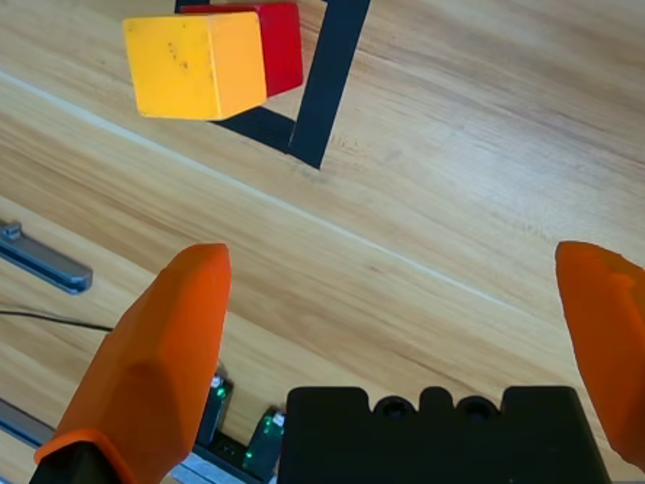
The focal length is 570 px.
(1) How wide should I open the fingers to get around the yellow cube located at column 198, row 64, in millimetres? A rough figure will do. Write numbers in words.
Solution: fifty-three millimetres
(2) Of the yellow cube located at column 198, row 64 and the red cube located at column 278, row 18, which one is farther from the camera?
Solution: the red cube
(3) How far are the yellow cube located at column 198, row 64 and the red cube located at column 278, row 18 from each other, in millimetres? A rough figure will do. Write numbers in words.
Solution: fifty-nine millimetres
